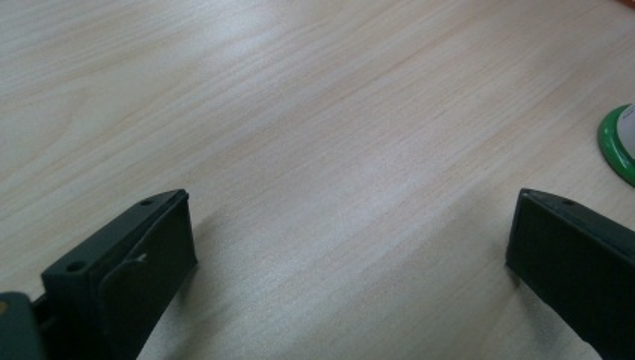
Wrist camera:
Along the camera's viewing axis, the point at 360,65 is 13.1 cm out.
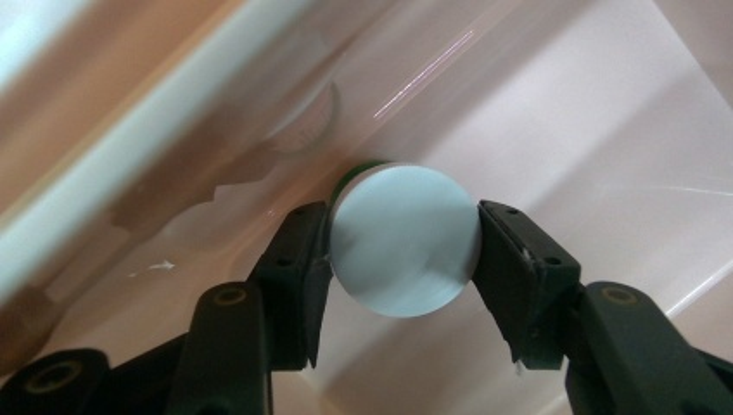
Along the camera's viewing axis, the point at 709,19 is 14.0 cm out.
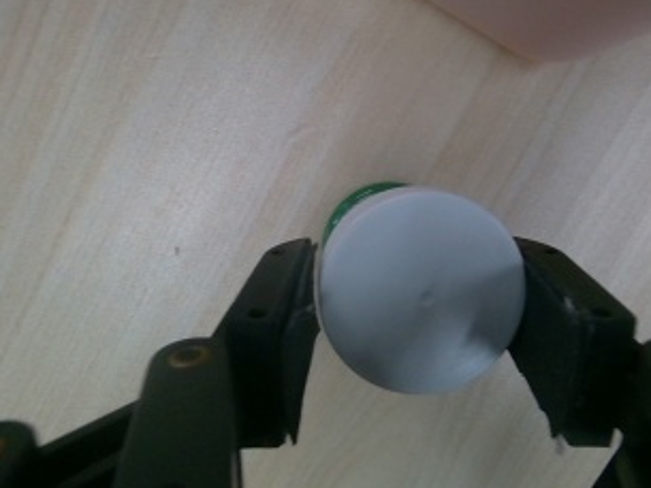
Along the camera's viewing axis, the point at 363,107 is 13.4 cm out.
